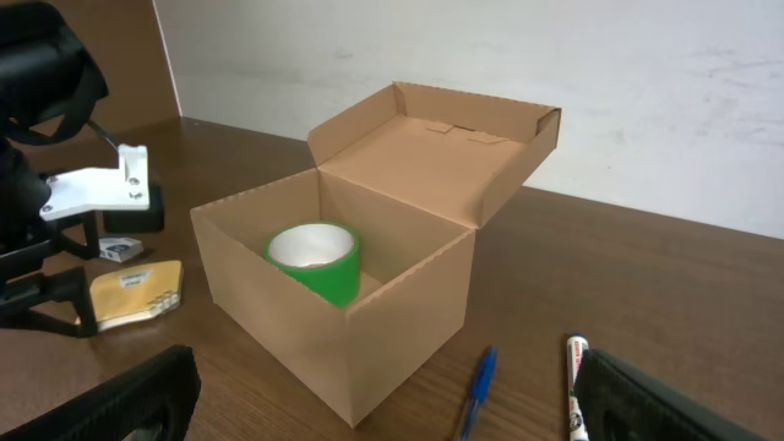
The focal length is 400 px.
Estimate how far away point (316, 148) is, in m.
0.417
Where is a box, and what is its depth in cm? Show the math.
Position in the image: (429, 153)
Opposite edges: (254, 338), (503, 99)
Size in pixels = √((503 − 254)² + (338 − 99)²) = 345 px
Real size ≈ 31.5 cm
Depth = focal length × real size / size in pixels = 400 × 31.5 / 345 = 36.5 cm
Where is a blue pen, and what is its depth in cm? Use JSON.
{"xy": [480, 387], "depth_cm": 28.8}
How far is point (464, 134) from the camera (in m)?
0.422
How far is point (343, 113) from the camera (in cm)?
43.3
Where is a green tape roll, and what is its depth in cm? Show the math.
Position in the image: (311, 250)
Opposite edges: (284, 229), (359, 278)
Size in pixels = √((359 − 284)² + (278 − 229)²) = 90 px
Real size ≈ 8.9 cm
Depth = focal length × real size / size in pixels = 400 × 8.9 / 90 = 39.6 cm
